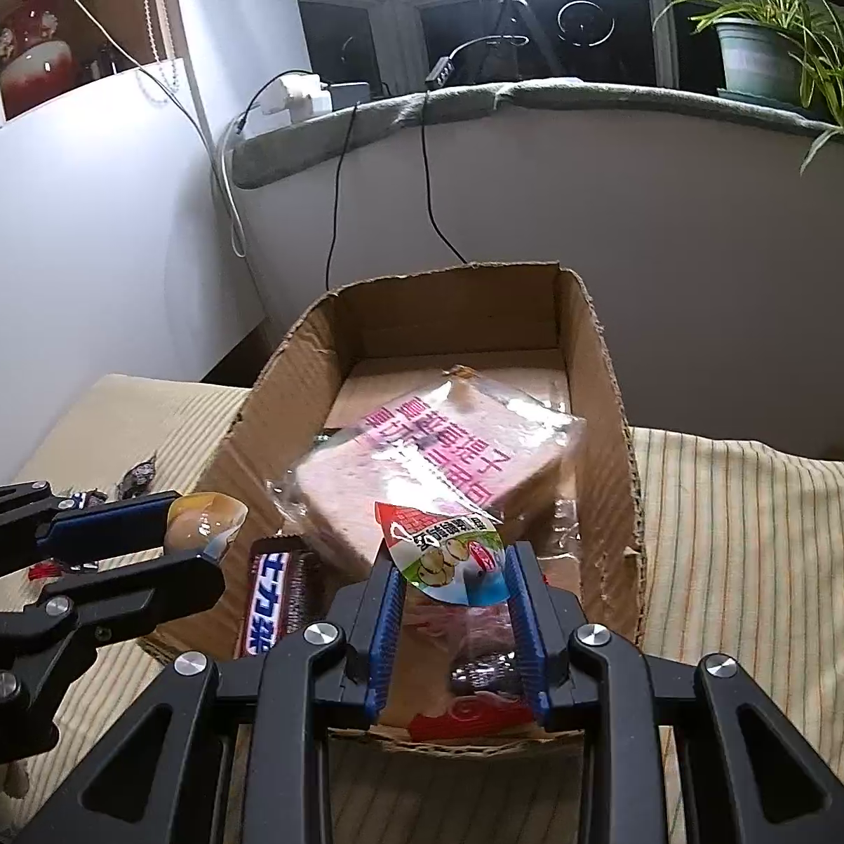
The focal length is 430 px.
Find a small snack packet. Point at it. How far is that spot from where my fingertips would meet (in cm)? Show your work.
Where the fingertips would meet: pixel (454, 562), depth ≈ 12.9 cm
Small snack packet: pixel (442, 562), depth ≈ 10.6 cm
Ahead = object depth − fingertip depth = 10.6 − 12.9 = -2.3 cm
Right of the fingertips ≈ -0.3 cm
Down from the fingertips ≈ -0.7 cm
Distance = √(ahead² + right² + down²) = √((-2.3)² + (-0.3)² + (-0.7)²) = 2.4 cm
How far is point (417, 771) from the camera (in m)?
0.130
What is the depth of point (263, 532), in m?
0.206
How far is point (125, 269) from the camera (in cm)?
43.7
